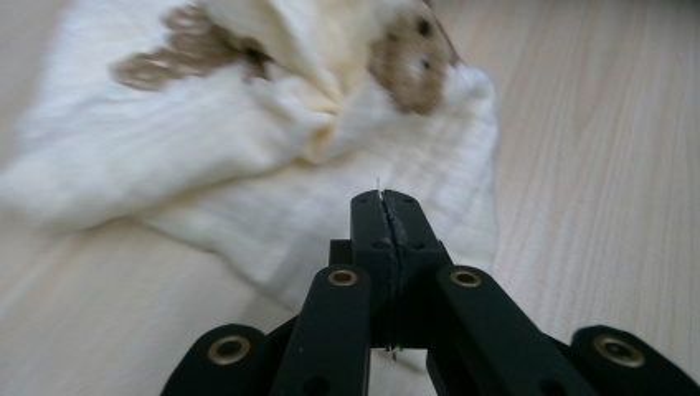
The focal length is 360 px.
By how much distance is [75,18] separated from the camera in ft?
0.539

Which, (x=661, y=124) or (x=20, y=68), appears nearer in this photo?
(x=20, y=68)

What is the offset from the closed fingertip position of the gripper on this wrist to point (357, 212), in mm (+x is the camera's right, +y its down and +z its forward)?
(-8, -4, -16)

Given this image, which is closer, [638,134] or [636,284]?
[636,284]

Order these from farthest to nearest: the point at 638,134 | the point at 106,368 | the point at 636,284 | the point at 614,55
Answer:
1. the point at 614,55
2. the point at 638,134
3. the point at 636,284
4. the point at 106,368

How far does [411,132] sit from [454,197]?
0.035 metres

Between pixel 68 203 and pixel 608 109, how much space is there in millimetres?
246

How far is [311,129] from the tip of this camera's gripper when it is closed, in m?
0.049

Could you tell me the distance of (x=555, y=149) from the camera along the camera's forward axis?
0.171 m

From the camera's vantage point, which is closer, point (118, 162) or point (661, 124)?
point (118, 162)

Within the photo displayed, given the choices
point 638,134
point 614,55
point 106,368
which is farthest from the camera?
point 614,55

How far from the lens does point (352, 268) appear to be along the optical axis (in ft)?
0.252

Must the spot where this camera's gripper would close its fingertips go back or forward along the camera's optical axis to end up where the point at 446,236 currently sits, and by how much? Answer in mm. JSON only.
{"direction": "forward", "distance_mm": 32}

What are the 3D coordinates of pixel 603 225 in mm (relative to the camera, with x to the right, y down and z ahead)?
(111, 12, 156)

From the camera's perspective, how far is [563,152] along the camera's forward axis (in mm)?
170

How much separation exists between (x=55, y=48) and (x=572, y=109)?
0.250m

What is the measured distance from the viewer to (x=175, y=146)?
0.135m

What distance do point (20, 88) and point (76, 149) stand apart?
55 millimetres

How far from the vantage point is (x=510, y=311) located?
0.204 feet

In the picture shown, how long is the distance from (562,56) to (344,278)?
7.77 inches

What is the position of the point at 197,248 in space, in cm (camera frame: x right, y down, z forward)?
(-5.6, 1.8, 13.2)

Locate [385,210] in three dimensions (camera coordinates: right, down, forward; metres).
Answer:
(0.010, 0.003, 0.097)

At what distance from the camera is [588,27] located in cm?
21.3

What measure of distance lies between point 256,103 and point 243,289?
7.2cm

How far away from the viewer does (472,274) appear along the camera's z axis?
7.4cm

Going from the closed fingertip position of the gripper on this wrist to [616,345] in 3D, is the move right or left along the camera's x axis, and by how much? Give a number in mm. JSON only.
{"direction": "right", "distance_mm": 34}

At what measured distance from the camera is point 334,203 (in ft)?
0.477
